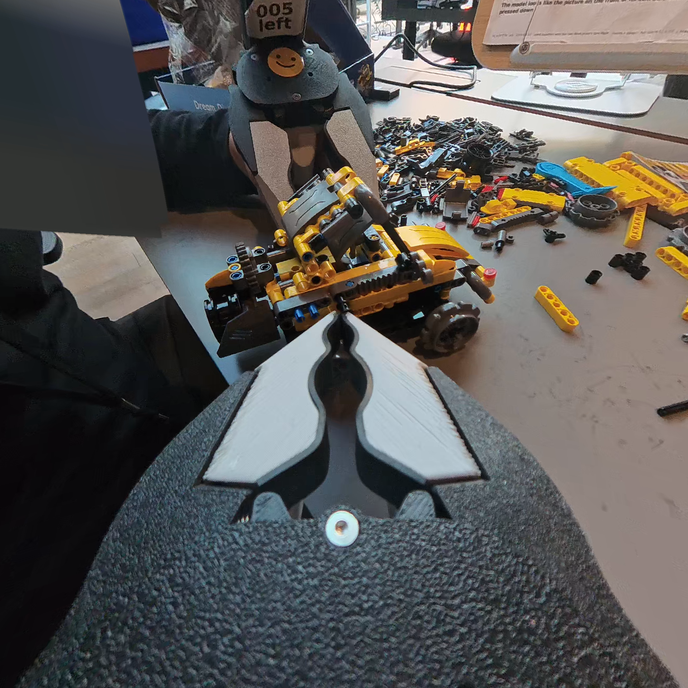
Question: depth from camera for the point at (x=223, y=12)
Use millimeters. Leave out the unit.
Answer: 452

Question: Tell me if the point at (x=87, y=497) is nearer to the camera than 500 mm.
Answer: yes

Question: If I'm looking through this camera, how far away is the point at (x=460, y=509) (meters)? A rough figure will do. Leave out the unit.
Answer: 0.06

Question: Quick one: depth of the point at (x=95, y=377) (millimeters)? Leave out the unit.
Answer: 222

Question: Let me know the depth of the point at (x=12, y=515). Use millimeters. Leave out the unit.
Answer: 157

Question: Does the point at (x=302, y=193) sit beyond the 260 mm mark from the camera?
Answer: no

